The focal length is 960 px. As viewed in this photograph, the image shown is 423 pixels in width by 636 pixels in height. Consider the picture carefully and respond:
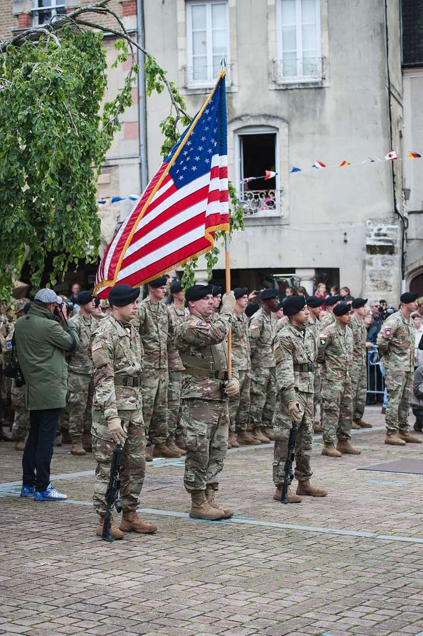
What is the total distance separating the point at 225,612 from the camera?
591 cm

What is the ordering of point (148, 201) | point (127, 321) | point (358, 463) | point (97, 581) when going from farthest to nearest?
point (358, 463) > point (148, 201) > point (127, 321) > point (97, 581)

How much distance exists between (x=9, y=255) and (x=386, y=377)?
575 cm

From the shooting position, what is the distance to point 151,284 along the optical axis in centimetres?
1197

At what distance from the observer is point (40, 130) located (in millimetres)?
10227

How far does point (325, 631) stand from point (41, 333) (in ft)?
16.5

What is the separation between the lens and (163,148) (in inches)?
494

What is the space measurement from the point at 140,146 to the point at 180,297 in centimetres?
1114

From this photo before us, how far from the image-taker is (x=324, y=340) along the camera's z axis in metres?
12.9

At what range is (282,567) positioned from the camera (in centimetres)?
694

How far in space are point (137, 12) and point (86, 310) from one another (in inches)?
507

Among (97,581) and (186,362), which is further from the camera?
(186,362)

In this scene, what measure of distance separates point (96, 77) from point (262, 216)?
11.7 m

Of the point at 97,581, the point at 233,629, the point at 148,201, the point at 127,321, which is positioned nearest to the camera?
the point at 233,629

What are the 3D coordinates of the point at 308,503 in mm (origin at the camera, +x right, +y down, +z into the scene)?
(941, 1800, 9312)

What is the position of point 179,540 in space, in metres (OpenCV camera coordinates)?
(-0.26, 1.81, 7.82)

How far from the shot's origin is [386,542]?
25.2 ft

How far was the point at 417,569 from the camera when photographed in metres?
6.85

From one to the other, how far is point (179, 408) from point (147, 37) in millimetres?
13394

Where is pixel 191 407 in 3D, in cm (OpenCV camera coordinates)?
(-18, 80, 859)

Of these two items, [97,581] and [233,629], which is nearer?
[233,629]

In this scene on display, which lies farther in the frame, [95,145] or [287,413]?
[95,145]

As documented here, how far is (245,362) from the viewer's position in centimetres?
1348
